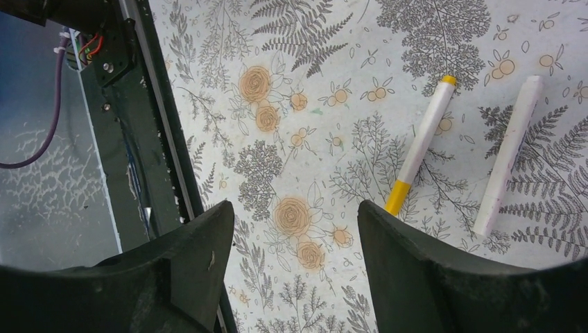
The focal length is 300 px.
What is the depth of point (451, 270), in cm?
6.3
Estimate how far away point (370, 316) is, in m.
0.272
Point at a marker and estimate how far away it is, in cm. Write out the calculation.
Pixel: (532, 89)
Edges: (479, 233), (536, 75)
Size in pixels = sqrt((536 - 479)**2 + (233 - 75)**2) = 168 px
Real size ~ 12.2 cm
Distance from the camera = focal length * real size / size in pixels = 300 * 12.2 / 168 = 21.8 cm
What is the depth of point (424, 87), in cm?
25.3
